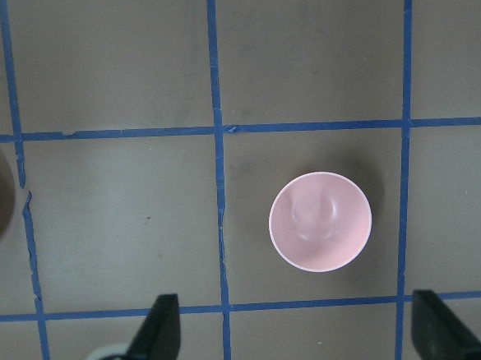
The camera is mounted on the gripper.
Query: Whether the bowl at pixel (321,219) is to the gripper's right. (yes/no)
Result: Yes.
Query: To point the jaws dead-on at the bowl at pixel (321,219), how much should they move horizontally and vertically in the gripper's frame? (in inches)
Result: Shift 2.3 inches to the right and 1.9 inches down.
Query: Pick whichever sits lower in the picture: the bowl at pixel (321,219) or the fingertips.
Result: The fingertips are lower in the picture.
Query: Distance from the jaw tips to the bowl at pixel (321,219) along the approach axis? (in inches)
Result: 13.0 inches in the pointing direction.
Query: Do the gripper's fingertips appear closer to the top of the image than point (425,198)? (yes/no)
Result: No.
